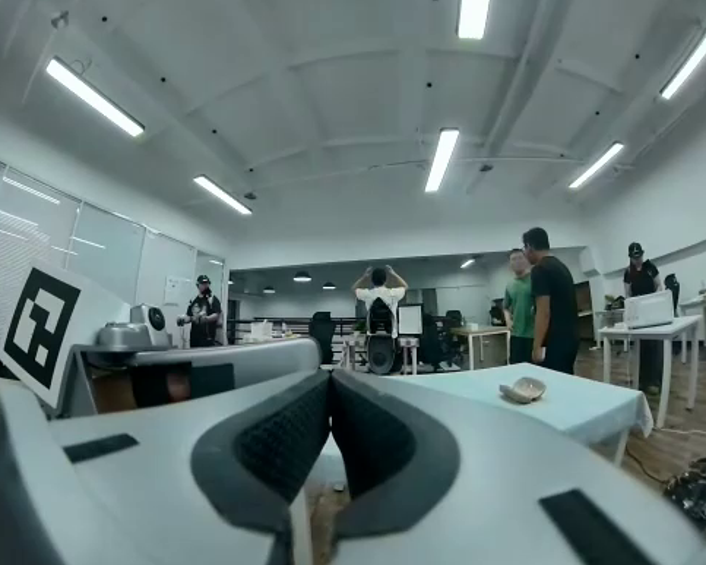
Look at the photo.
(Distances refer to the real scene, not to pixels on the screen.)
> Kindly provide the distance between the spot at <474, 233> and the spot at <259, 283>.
17.4 ft
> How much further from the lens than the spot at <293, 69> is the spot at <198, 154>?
2.8 ft
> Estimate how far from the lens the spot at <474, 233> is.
13.2 ft
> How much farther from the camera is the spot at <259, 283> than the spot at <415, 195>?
4.8 ft
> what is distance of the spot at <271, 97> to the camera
6.9 ft
